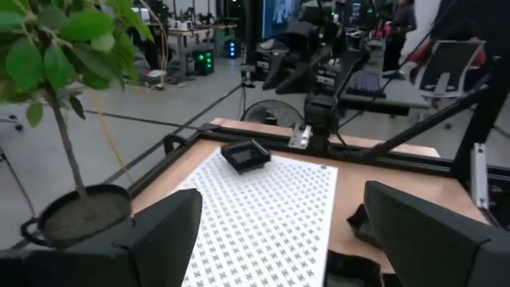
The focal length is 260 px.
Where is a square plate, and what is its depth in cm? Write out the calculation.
Position in the image: (245, 155)
Endpoints: (227, 161), (265, 150)
Size in the image = √((265 − 227)² + (161 − 150)²) = 40 px
Actual size ≈ 6.6 cm
Distance from the camera = focal length × actual size ÷ size in the image = 260 × 6.6 ÷ 40 = 42.9 cm
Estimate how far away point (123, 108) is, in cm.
357.1
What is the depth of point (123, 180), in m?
2.116
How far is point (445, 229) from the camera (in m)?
0.065
